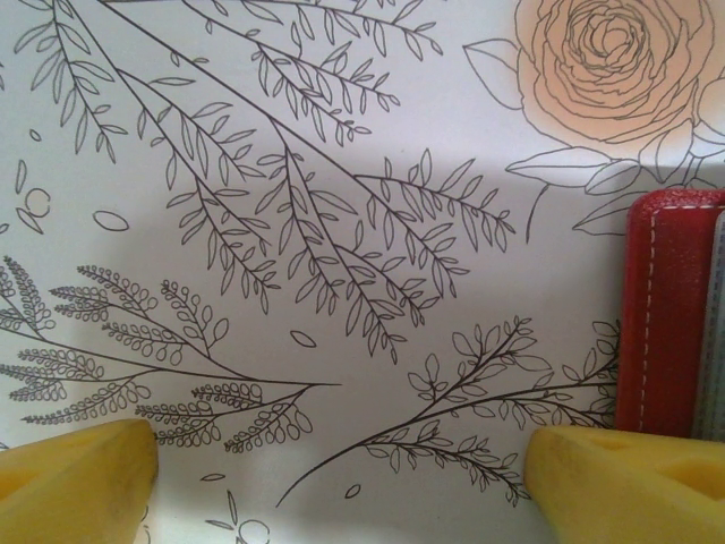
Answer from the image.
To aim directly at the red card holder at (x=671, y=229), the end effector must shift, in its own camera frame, up.
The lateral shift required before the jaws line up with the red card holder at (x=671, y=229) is 2.1 inches right.
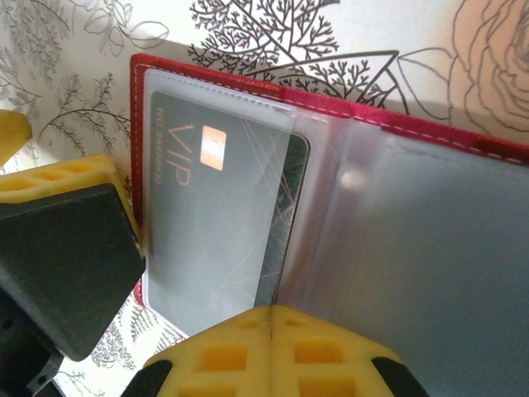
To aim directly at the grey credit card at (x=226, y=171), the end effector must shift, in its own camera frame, up.
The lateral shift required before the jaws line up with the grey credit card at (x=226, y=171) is 0.5 inches left.
